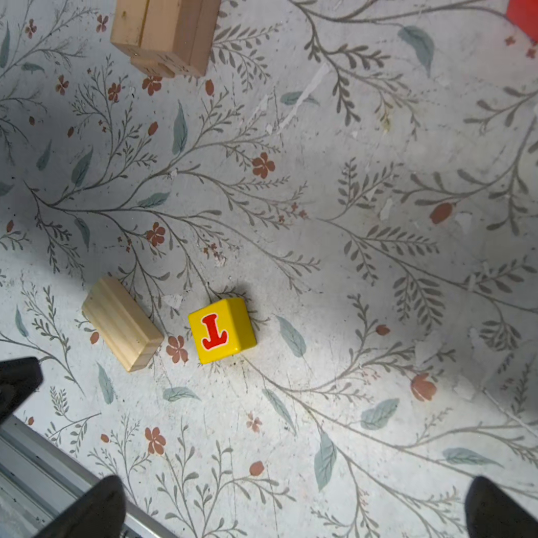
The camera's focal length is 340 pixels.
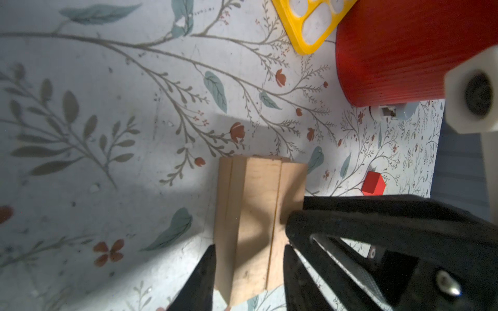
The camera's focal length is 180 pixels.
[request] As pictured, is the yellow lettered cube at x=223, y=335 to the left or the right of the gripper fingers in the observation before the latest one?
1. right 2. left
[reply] 2.
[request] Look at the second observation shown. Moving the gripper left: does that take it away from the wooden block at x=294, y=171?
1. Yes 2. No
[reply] 1.
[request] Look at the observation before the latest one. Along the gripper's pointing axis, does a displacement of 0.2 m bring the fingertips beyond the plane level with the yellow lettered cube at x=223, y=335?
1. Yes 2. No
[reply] 1.
